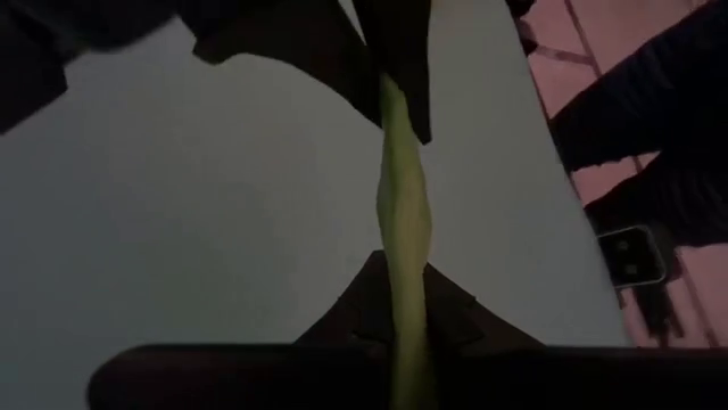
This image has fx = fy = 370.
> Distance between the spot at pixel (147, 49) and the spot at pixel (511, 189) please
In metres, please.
0.268 m
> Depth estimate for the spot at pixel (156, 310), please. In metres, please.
0.176 m
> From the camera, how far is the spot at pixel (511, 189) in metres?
0.294 m
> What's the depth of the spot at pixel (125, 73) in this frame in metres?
0.203 m
